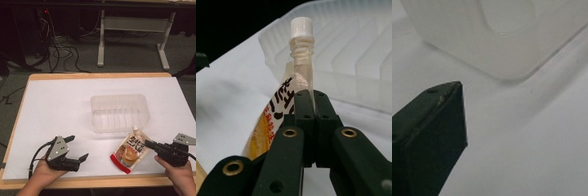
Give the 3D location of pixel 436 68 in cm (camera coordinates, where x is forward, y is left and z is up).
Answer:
(25.9, 4.4, 2.5)

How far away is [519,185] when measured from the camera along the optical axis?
0.552 feet

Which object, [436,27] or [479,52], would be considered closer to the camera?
[479,52]

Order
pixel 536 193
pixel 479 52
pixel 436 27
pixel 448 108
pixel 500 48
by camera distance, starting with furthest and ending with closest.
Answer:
pixel 436 27, pixel 479 52, pixel 500 48, pixel 536 193, pixel 448 108

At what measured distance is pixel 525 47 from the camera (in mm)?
204

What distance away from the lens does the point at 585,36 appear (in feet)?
0.84

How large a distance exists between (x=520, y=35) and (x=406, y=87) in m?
0.11

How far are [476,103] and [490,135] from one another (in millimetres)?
33

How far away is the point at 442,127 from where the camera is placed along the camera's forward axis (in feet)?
0.27

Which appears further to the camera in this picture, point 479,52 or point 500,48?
point 479,52

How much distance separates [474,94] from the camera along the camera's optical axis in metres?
0.23

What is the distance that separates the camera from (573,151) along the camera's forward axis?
176mm

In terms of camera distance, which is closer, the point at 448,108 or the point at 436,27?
the point at 448,108

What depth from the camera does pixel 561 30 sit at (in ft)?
0.76

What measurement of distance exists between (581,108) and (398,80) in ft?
0.50

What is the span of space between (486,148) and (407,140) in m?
0.13

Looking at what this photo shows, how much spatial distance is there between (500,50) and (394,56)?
121 mm

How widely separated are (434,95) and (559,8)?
0.506 ft

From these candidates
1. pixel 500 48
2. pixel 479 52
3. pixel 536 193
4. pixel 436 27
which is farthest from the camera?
pixel 436 27

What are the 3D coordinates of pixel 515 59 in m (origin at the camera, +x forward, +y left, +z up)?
(0.211, -0.019, 0.028)

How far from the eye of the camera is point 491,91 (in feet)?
0.74

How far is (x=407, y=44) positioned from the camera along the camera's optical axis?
293mm

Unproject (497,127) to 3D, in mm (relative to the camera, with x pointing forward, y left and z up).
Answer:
(201, -6, -20)
